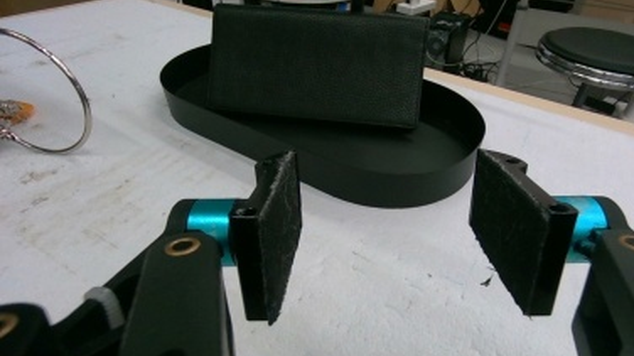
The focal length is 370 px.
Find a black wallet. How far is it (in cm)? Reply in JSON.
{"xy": [309, 63], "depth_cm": 31.0}
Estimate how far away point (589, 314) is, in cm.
7.4
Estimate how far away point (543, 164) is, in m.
0.298
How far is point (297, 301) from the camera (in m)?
0.191
